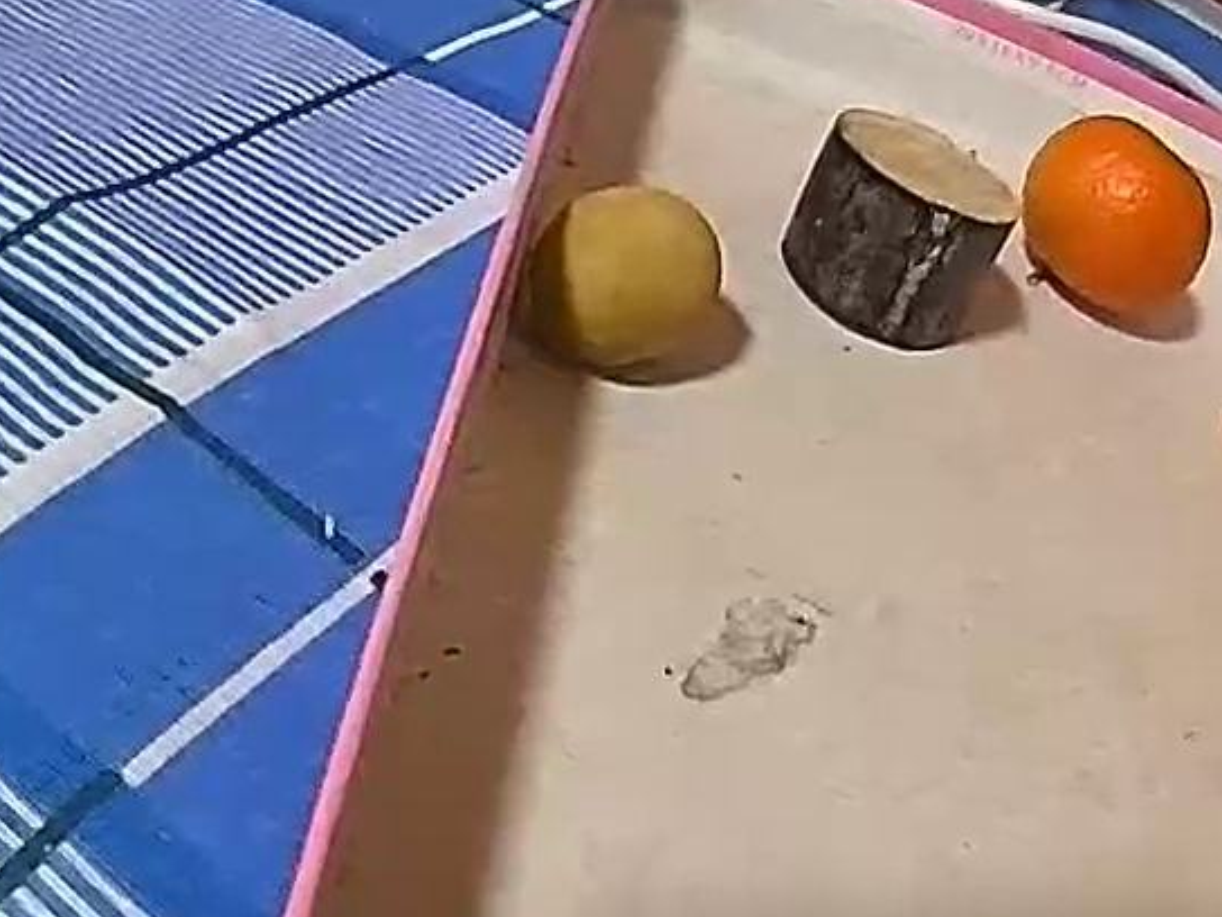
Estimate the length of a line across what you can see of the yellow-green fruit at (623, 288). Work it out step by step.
Actual size: about 2.8 cm
Edge pixels: (596, 376), (655, 187)
Apparent size = sqrt((655 - 596)^2 + (376 - 187)^2) = 198 px
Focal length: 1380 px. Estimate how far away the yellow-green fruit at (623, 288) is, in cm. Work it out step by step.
Distance from the camera = focal length * actual size / apparent size = 1380 * 2.8 / 198 = 19.5 cm
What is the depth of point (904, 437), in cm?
20.4
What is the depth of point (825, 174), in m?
0.211
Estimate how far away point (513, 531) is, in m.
0.173
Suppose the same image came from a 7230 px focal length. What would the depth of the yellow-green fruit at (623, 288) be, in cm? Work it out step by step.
Distance from the camera = focal length * actual size / apparent size = 7230 * 2.8 / 198 = 102.2 cm
